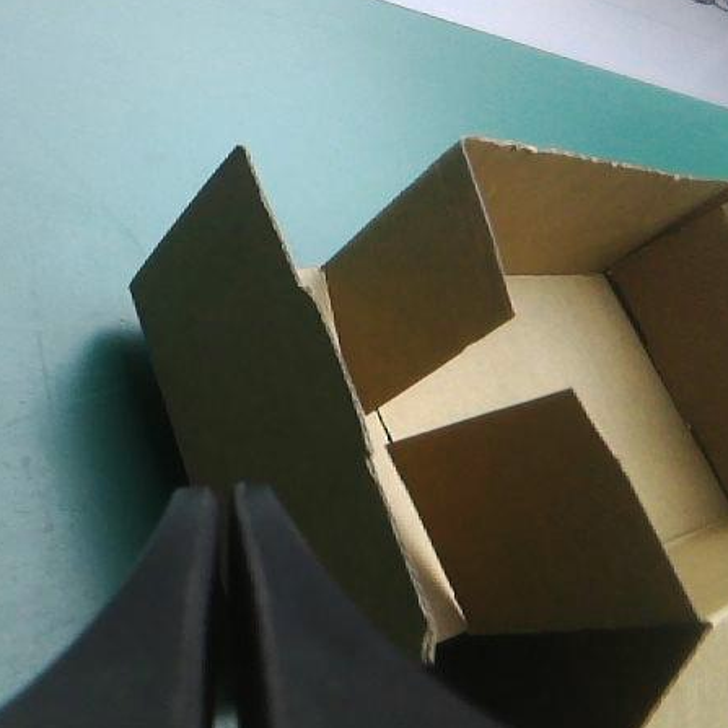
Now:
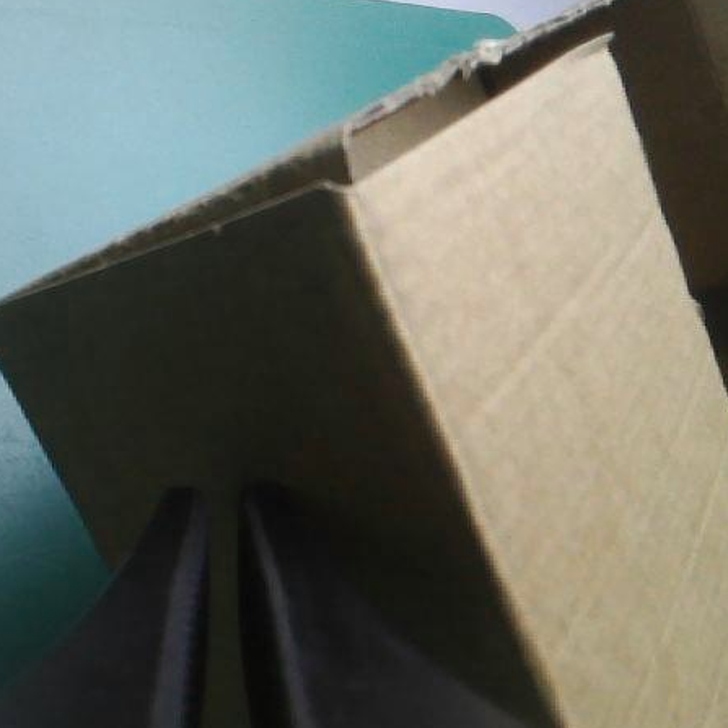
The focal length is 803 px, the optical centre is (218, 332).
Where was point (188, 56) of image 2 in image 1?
[499, 99]
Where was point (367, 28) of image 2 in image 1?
[645, 103]
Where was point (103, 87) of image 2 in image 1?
[435, 111]
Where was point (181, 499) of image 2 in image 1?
on the gripper
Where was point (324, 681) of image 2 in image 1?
on the gripper
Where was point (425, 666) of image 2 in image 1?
on the gripper
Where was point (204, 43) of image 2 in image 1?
[512, 91]
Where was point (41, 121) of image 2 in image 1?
[390, 129]
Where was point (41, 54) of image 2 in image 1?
[390, 78]
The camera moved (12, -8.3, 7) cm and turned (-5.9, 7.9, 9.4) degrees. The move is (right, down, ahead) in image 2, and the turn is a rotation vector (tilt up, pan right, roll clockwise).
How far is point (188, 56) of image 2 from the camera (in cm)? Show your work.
Same point in image 1: (499, 99)
Lens distortion: small
Without the rotation = (499, 99) rotated by (5.9, -7.9, -9.4) degrees = (340, -18)
Parallax in x = 340 - 188 = 152 px
Pixels from centre = 340 - 218 = 122 px
Depth = (focal length * move right - pixels from centre * move ahead) / parallax = (803 * 12 - 122 * 7) / 152 = (9636 - 854) / 152 = 8782 / 152 = 57.8 cm
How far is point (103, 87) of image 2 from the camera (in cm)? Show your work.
Same point in image 1: (435, 111)
Lens distortion: small
Without the rotation = (435, 111) rotated by (5.9, -7.9, -9.4) degrees = (280, 2)
Parallax in x = 280 - 103 = 177 px
Pixels from centre = 280 - 218 = 62 px
Depth = (focal length * move right - pixels from centre * move ahead) / parallax = (803 * 12 - 62 * 7) / 177 = (9636 - 434) / 177 = 9202 / 177 = 52.0 cm
